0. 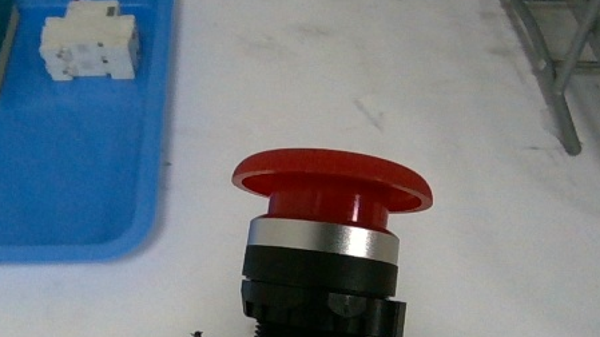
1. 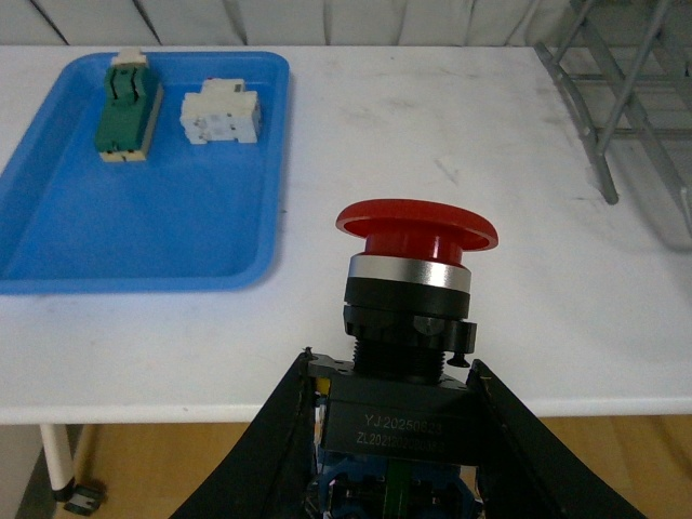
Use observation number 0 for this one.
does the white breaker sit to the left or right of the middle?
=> left
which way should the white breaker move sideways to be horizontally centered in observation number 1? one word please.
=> right
